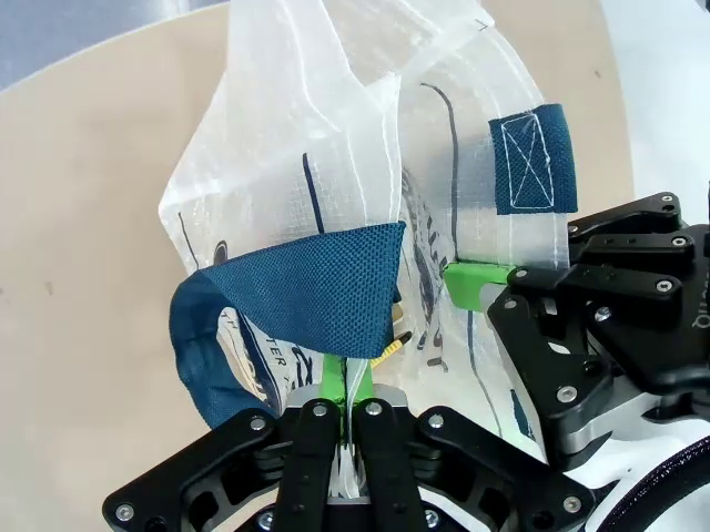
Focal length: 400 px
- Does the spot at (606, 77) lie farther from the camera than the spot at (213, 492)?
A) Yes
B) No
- A)
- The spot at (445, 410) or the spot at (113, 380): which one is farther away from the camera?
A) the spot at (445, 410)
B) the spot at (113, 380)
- B)
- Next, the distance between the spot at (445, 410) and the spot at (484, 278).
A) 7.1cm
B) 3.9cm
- A)
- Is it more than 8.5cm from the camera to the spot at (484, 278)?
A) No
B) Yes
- B)
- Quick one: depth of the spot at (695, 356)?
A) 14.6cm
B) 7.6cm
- B)
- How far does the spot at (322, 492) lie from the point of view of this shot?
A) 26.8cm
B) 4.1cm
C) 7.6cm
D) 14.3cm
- C)
